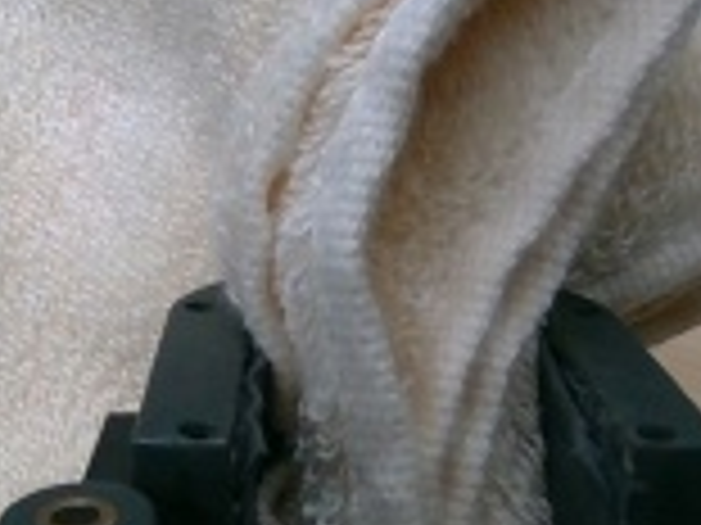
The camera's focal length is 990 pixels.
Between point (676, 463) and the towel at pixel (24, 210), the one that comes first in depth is point (676, 463).
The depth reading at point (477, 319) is 86 mm.
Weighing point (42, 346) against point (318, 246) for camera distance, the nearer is point (318, 246).
